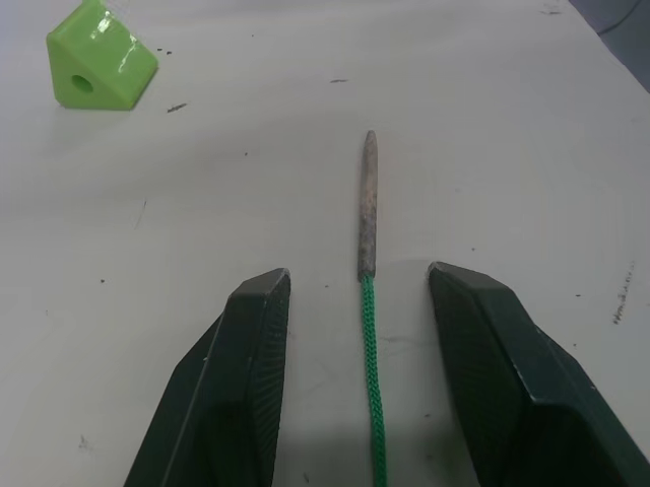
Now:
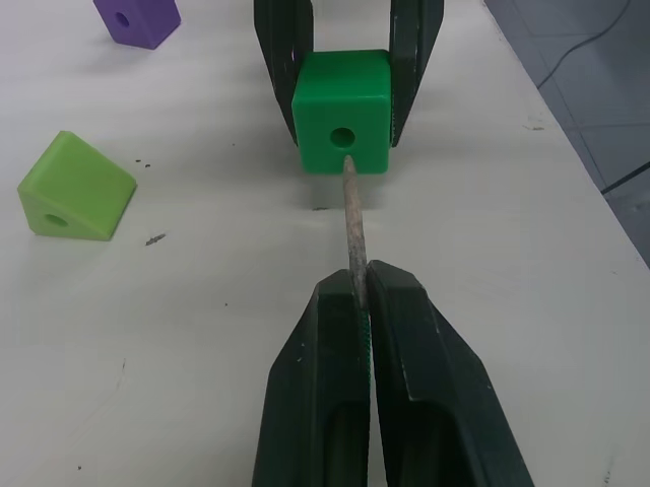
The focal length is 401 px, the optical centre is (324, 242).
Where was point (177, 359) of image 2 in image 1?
[198, 197]
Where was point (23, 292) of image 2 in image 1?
[48, 151]
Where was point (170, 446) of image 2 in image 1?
[190, 264]
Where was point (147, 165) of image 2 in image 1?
[169, 52]
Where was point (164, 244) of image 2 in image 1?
[184, 112]
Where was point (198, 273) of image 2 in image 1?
[219, 131]
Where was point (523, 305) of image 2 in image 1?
[543, 148]
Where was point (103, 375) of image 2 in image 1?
[125, 211]
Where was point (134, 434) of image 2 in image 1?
[155, 256]
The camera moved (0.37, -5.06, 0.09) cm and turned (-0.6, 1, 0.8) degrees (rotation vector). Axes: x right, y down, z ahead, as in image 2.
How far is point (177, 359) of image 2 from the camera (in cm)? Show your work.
Same point in image 1: (198, 197)
Lens distortion: small
Corrected for the turn = (198, 197) rotated by (0.6, -1, -0.8) degrees = (189, 194)
Shift in y = 194 − 359 = -165 px
Pixels from centre = 194 − 242 = -48 px
Depth = (focal length × move down − pixels from centre × move ahead) ÷ shift = (401 × (-5.06) − (-48) × 0.09) ÷ (-165) = (-2029.06 − (-4.32)) ÷ (-165) = -2024.74 ÷ (-165) = 12.3 cm
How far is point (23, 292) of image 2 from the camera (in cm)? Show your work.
Same point in image 1: (48, 151)
Lens distortion: small
Corrected for the turn = (48, 151) rotated by (0.6, -1, -0.8) degrees = (36, 149)
Shift in y = 149 − 292 = -143 px
Pixels from centre = 149 − 242 = -93 px
Depth = (focal length × move down − pixels from centre × move ahead) ÷ shift = (401 × (-5.06) − (-93) × 0.09) ÷ (-143) = (-2029.06 − (-8.37)) ÷ (-143) = -2020.69 ÷ (-143) = 14.1 cm
